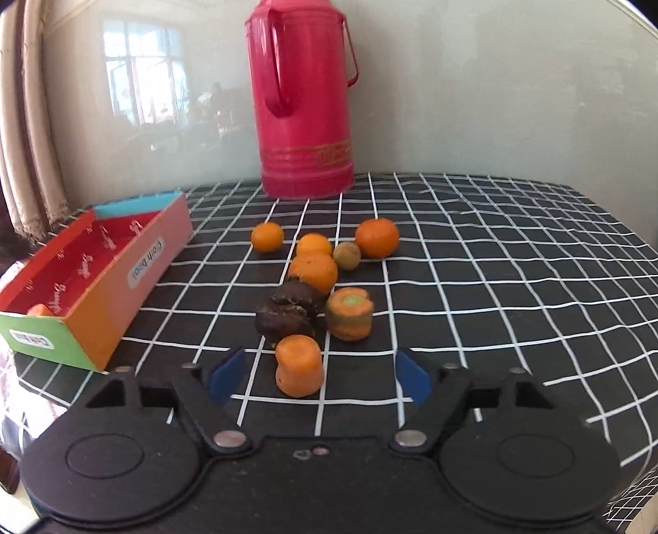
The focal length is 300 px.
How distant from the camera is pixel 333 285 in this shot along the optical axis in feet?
0.78

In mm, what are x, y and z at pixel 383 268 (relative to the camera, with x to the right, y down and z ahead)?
(56, -11, 274)

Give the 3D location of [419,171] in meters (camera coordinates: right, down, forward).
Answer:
(0.184, -0.204, 0.527)

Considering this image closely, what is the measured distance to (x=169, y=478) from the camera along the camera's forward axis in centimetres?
4.1

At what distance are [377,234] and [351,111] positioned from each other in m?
0.33

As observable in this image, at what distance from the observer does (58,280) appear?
0.28 meters

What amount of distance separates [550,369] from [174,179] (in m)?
0.67

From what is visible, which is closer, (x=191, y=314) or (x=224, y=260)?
(x=191, y=314)

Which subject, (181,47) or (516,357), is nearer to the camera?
(516,357)

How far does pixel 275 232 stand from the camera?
11.76 inches

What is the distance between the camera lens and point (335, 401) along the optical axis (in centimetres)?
16.6

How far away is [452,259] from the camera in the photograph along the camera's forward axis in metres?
0.28

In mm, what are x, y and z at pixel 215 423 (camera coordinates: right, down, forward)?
(-24, 32, 61)

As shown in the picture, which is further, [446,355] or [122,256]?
[122,256]

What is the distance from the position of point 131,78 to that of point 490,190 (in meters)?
0.72

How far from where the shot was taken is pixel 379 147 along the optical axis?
0.51 metres

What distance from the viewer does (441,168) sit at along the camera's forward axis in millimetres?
518

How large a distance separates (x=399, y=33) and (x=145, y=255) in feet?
1.70

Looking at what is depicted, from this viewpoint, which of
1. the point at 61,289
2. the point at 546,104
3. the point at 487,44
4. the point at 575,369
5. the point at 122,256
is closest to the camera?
the point at 575,369

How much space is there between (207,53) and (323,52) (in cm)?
26.6

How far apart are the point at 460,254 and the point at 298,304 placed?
18.3 centimetres

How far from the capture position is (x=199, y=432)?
57mm

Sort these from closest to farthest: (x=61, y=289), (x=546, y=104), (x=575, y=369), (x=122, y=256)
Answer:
(x=575, y=369) → (x=122, y=256) → (x=61, y=289) → (x=546, y=104)
